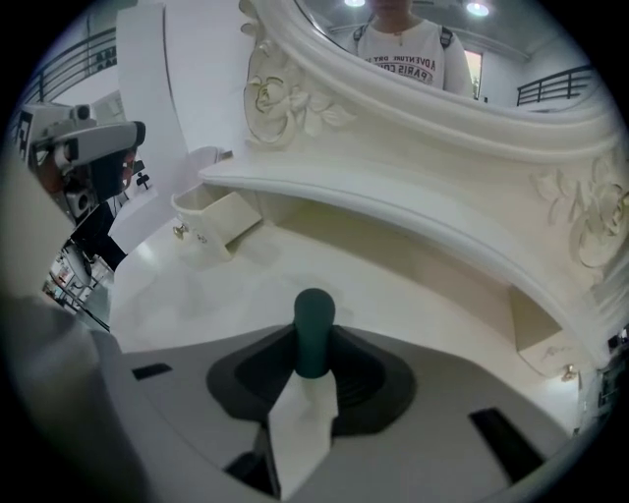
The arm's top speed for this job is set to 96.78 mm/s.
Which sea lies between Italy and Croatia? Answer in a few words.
The Adriatic Sea
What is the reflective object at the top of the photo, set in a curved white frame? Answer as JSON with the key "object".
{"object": "mirror"}
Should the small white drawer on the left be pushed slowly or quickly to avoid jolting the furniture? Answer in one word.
Slowly
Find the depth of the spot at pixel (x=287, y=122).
0.188 m
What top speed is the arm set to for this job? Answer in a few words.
96.78 mm/s
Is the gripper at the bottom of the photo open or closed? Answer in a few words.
Closed on an object
